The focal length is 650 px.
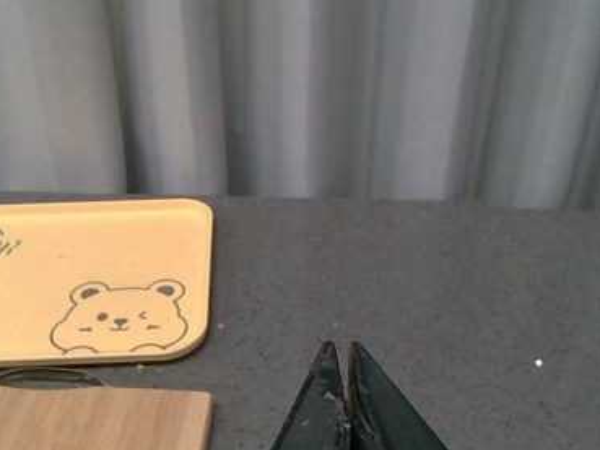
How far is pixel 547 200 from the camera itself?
707 mm

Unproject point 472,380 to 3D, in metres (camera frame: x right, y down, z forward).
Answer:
(0.124, 0.112, 0.473)

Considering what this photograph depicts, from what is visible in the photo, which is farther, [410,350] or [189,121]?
[189,121]

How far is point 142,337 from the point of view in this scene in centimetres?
49.9

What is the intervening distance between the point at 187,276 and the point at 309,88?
227mm

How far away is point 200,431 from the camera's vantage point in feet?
1.324

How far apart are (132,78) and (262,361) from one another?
343 millimetres

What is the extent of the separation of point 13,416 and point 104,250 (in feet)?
0.707

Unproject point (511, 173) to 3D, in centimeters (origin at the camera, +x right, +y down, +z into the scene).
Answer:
(23.1, -5.7, 71.8)

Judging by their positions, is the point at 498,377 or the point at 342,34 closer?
the point at 498,377

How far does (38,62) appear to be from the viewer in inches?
24.01

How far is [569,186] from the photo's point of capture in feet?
2.330

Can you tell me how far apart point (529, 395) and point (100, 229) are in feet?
1.364

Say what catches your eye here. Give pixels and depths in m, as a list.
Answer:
- tray [12, 280]: 0.563 m

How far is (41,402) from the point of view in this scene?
0.425 meters

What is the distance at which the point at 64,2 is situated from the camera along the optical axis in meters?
0.592

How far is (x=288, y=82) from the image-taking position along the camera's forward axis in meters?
0.658

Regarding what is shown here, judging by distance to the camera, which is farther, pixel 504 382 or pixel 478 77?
pixel 478 77
